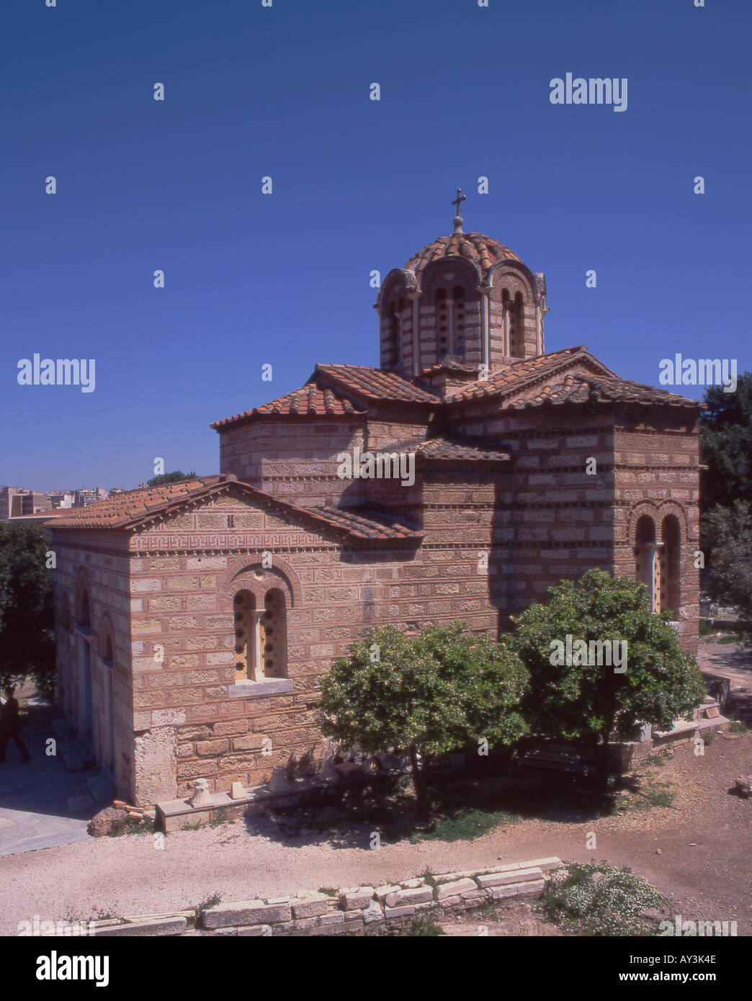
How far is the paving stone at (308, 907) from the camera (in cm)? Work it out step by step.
Endpoints: (291, 911), (329, 903)
True size ≈ 37.9 cm
Size in the image = √((329 − 291)² + (911 − 903)²) = 39 px
Focal length ≈ 730 px
Distance from the camera = focal length × true size ÷ size in the image = 730 × 37.9 ÷ 39 = 709.4 cm
